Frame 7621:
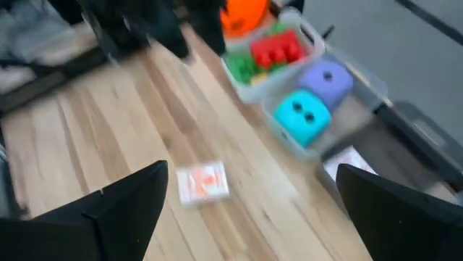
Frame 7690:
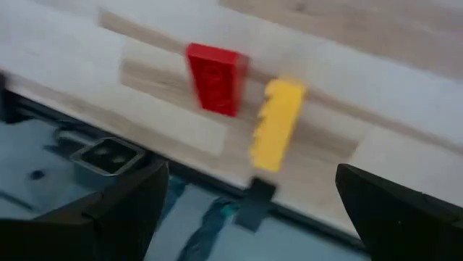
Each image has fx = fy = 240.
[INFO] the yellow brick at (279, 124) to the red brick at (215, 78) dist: 0.052 m
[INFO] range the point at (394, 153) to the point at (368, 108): 0.042 m
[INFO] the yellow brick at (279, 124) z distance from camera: 0.158 m
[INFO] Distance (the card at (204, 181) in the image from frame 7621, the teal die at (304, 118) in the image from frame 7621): 0.215 m
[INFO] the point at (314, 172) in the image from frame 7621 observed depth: 0.448 m
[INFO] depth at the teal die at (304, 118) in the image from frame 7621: 0.402 m
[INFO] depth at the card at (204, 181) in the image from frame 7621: 0.444 m
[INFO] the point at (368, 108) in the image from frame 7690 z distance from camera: 0.170 m
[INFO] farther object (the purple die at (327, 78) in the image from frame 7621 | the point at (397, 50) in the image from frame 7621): the point at (397, 50) in the image from frame 7621
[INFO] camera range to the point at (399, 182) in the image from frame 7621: 0.421 m
